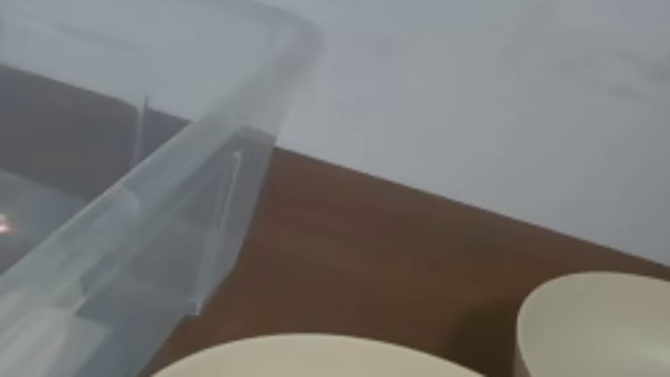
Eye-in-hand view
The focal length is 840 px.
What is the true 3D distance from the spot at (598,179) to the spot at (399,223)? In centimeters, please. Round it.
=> ~15 cm
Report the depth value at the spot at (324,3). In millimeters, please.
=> ~597 mm
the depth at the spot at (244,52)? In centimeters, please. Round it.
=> ~45 cm
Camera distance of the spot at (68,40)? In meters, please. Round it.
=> ~0.47 m
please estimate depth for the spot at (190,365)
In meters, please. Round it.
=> ~0.31 m
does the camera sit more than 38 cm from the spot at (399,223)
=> yes
